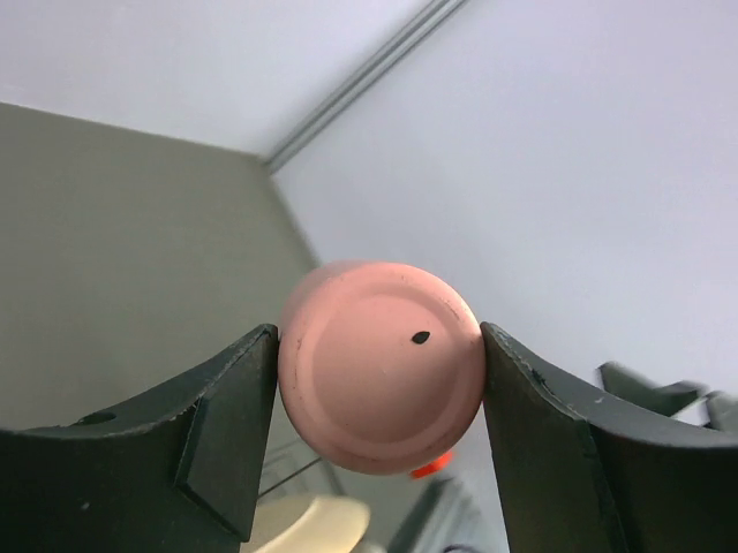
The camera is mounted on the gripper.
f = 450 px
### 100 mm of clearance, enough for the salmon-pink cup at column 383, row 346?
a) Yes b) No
a)

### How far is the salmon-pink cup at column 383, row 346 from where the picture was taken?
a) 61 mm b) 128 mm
b)

